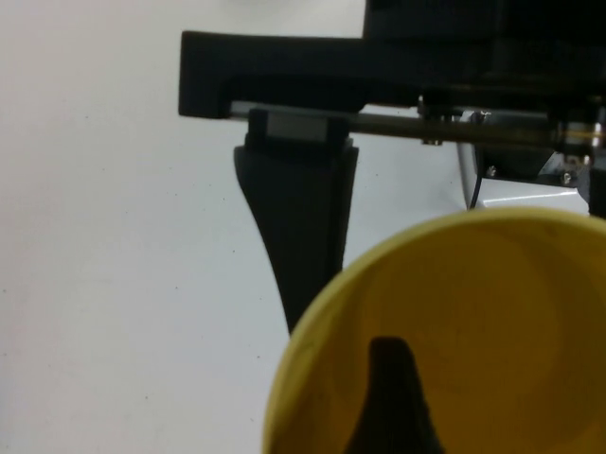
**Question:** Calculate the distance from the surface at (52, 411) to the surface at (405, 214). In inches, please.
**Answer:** They're about 12.7 in apart.

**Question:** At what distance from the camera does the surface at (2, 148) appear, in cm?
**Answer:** 52.0 cm, roughly.

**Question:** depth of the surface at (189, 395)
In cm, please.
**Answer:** Depth: 40.7 cm.

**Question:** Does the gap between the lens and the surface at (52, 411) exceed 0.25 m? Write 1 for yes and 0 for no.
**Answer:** 1

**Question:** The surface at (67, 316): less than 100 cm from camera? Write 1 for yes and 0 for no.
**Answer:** 1

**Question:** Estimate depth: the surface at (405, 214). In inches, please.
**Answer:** The camera is 20.5 in from the surface at (405, 214).

